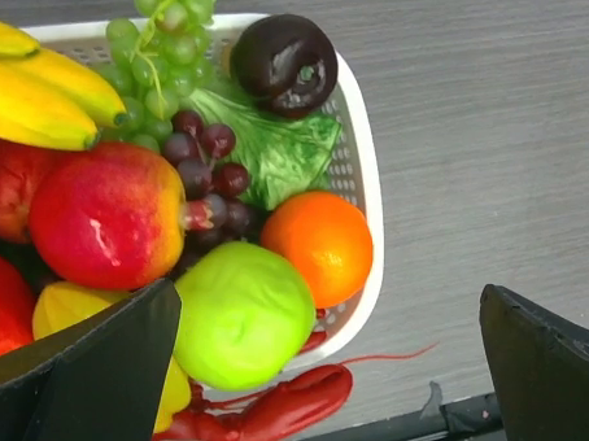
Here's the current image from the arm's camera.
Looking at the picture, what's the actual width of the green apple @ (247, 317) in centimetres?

About 7.6 centimetres.

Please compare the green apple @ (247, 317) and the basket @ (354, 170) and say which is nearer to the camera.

The green apple.

